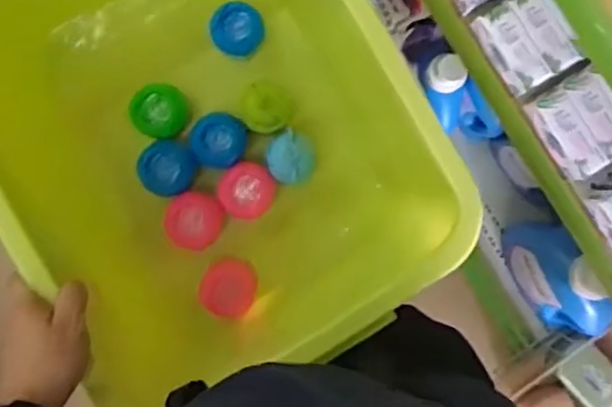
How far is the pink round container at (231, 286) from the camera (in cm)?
79.2
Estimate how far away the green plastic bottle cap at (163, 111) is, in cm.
81.1
